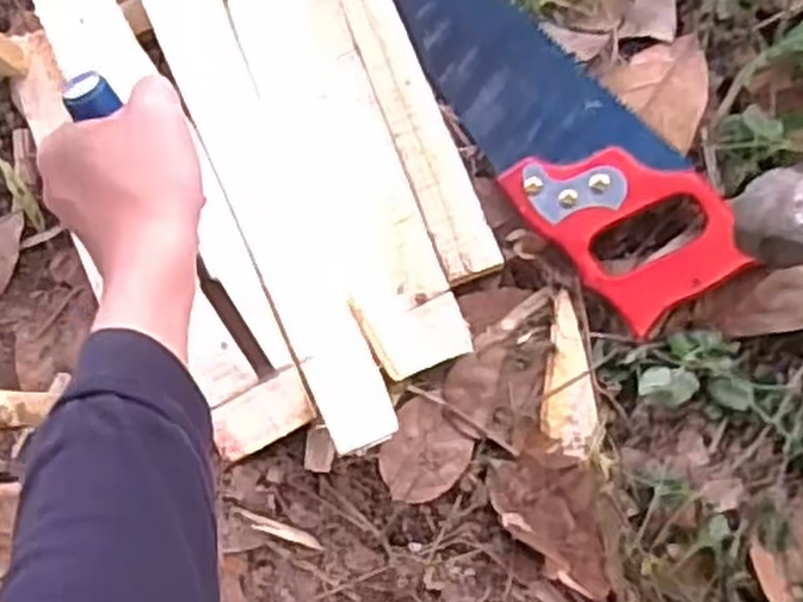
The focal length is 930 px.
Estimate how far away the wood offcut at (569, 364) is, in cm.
58.0
